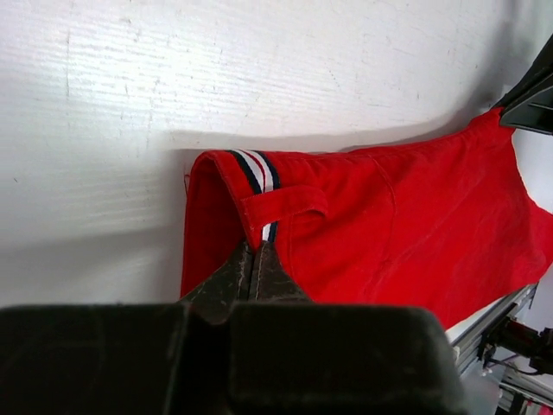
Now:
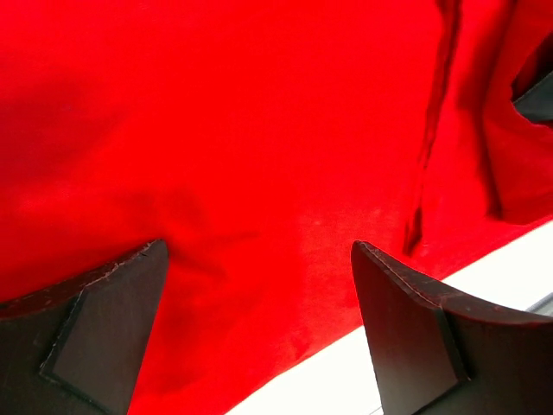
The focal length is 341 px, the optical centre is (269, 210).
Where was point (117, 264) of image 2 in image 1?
on the gripper
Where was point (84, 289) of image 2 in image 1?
on the gripper
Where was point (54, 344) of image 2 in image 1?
on the gripper
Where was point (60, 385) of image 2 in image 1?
on the gripper
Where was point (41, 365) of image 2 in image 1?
on the gripper
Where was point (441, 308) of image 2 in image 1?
on the gripper
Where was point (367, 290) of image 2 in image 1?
on the gripper
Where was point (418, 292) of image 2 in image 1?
on the gripper
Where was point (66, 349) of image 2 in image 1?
on the gripper
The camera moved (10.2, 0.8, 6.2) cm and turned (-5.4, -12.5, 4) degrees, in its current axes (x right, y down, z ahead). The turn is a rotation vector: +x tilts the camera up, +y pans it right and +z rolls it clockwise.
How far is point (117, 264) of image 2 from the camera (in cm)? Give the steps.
In image 1: it moves with the camera, so can't triangulate
Estimated depth ≈ 11.0 cm
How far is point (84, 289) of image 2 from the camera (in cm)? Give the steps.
In image 1: it moves with the camera, so can't triangulate
Estimated depth ≈ 8.8 cm
